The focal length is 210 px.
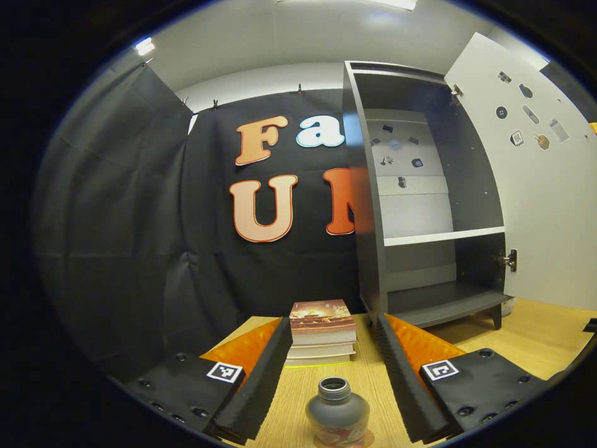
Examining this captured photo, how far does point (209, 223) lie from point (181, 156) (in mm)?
451

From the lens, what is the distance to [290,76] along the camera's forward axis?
4.995 ft

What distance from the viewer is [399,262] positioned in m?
0.573

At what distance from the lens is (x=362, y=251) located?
52.9cm

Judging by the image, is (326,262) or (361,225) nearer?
(361,225)

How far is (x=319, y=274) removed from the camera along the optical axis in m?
0.770

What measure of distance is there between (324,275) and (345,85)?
794mm

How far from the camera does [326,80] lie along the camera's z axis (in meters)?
1.476

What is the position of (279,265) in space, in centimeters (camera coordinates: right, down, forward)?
(-8.1, 19.3, 80.6)

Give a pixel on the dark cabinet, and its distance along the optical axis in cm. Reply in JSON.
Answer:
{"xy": [427, 187], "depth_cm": 59.3}

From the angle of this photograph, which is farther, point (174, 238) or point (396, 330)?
point (174, 238)

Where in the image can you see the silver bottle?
(337, 414)

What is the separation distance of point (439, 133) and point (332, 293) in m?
0.840

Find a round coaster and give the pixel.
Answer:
(368, 438)

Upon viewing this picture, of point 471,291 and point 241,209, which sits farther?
point 241,209

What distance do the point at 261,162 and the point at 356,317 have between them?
855 millimetres

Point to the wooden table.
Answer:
[534,338]

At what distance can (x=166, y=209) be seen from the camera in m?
0.773

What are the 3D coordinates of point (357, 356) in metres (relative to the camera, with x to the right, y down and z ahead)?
(0.141, 0.414, 0.421)

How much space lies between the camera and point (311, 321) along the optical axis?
0.467m

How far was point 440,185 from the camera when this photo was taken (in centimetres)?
58.4
